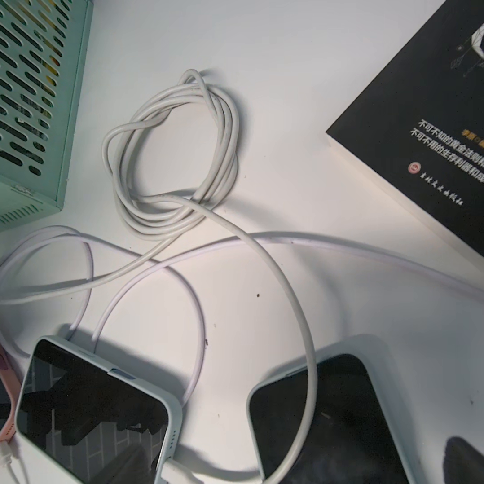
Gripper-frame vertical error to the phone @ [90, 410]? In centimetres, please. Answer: 8.0 down
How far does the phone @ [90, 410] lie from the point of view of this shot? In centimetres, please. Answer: 20.7
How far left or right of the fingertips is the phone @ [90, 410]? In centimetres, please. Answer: 13.7 to the left
